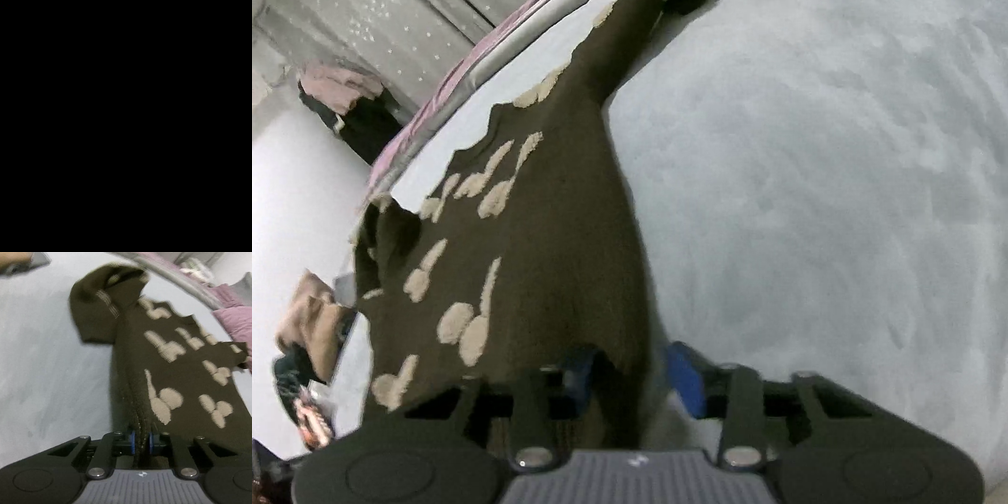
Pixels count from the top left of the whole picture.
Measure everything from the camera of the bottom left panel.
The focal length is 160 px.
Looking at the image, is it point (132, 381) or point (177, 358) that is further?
point (177, 358)

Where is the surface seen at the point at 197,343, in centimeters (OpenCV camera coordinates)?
(19.3, -9.7, 39.5)

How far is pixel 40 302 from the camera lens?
24.7cm

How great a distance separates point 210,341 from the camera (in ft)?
1.483

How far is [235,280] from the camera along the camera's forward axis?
1381 millimetres

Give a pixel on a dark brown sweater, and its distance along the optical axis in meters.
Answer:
[187, 378], 0.281 meters

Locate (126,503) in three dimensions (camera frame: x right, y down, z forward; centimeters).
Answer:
(-0.1, 4.2, 4.1)

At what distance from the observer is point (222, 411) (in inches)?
10.50

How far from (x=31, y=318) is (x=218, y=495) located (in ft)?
0.985

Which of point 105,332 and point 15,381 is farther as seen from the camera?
point 105,332

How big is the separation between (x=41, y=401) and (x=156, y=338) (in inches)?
9.61

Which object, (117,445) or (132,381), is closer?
(117,445)

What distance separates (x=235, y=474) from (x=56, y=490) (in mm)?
73

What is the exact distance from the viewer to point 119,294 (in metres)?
0.300

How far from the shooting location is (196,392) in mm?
268

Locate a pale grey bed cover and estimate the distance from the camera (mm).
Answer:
(36, 369), 175 mm

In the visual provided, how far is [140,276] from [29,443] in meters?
0.381

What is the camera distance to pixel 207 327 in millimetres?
625

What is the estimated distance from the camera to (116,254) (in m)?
0.792
